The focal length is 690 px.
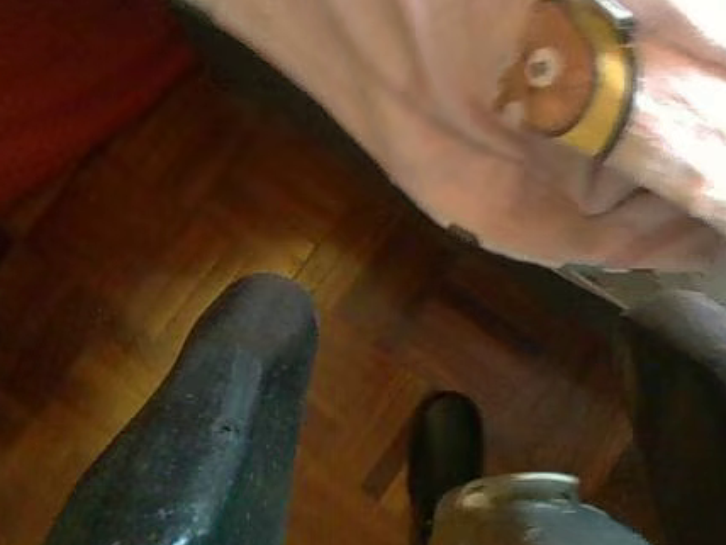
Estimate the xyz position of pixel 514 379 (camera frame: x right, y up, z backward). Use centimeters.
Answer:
(14.7, -10.4, -65.4)

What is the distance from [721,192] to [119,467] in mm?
212

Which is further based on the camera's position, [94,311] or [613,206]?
[94,311]

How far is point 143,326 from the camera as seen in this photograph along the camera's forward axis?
67.1cm

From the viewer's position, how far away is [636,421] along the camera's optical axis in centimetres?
9.5

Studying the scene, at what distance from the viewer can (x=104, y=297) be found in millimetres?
675

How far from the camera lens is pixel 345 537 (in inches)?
25.74

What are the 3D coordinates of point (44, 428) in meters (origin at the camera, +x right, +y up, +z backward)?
(-0.298, -0.147, -0.663)

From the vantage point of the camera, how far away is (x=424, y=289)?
0.669 m

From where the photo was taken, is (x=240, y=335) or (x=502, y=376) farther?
(x=502, y=376)

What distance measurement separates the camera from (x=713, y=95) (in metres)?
0.210

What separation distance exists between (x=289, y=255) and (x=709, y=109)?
49.8 cm

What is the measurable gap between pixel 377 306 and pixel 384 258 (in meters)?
0.047

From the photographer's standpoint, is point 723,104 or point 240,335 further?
point 723,104

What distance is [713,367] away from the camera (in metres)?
0.072

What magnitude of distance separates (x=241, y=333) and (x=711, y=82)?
0.632ft

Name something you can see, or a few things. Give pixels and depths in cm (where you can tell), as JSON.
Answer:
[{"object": "wooden floor", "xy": [63, 398]}, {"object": "pink cartoon-print comforter", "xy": [687, 28], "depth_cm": 20.9}]

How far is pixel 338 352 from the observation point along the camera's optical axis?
2.190 feet
